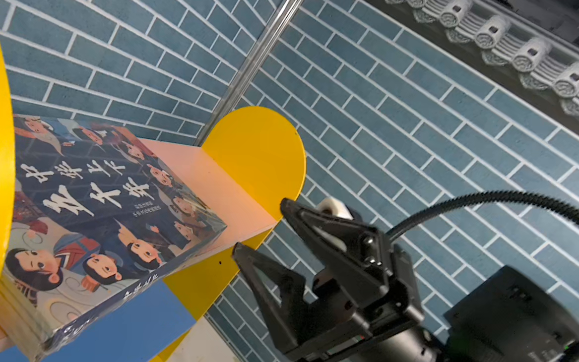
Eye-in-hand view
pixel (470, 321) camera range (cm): 25.4
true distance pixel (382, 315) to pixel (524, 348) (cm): 9.1
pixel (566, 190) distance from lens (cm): 73.5
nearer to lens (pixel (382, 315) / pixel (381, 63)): pixel (382, 315)
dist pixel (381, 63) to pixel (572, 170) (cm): 39.8
